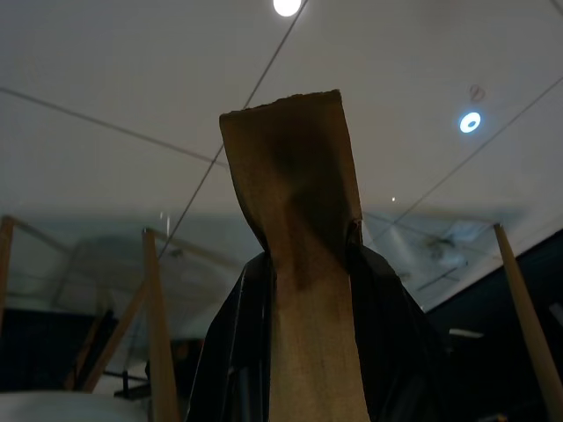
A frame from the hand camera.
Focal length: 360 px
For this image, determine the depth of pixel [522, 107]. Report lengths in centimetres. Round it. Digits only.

82

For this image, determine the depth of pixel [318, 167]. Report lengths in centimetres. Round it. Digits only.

10

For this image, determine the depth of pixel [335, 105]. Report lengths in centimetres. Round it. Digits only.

10

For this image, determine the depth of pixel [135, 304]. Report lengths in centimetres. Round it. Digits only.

101

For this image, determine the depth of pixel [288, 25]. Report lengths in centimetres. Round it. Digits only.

62

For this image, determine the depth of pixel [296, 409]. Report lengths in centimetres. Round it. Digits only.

11

